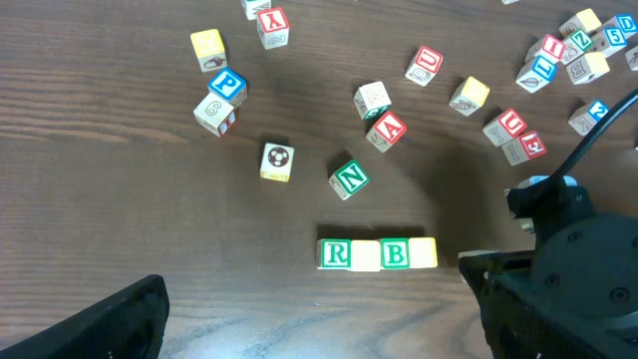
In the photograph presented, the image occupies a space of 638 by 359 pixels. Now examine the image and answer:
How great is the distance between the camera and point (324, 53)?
0.404 metres

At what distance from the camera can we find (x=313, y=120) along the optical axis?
379 mm

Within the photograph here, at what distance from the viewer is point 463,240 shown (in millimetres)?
373

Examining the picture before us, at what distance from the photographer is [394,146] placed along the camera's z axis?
0.388 metres

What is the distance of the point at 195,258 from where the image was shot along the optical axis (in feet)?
1.058

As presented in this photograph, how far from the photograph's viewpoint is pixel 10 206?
307 mm

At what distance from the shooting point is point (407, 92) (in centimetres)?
40.9

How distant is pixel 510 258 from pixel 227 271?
255 mm

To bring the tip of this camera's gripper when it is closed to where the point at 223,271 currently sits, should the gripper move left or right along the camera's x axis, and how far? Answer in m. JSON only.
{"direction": "left", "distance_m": 0.096}

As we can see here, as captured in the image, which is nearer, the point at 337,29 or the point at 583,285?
the point at 583,285

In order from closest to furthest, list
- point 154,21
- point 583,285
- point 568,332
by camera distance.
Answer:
point 568,332
point 583,285
point 154,21

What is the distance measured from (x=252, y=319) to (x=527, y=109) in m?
0.433

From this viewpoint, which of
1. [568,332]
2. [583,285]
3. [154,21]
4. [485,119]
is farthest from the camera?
[485,119]

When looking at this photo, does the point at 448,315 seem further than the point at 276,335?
Yes

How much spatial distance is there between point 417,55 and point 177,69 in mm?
281

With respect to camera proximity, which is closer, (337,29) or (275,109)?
(275,109)

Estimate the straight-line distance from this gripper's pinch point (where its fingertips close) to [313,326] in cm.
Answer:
25.6

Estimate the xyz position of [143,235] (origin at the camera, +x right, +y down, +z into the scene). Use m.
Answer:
(-0.177, 0.056, 0.320)

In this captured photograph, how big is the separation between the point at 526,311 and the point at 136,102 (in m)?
0.389

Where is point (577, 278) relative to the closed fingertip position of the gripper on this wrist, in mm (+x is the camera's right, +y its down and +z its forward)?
(125, 14, 60)

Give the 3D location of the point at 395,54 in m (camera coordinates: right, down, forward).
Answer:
(0.097, -0.163, 0.420)

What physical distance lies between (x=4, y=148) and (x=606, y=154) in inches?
28.10

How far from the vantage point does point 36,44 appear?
1.145 feet

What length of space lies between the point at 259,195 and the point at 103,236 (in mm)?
156

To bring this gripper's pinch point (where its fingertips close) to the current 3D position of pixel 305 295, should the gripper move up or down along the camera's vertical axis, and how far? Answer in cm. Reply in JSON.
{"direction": "down", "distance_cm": 8.5}

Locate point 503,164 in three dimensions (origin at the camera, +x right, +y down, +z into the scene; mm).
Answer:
(231, -20, 406)

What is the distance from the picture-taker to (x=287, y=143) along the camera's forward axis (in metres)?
0.367
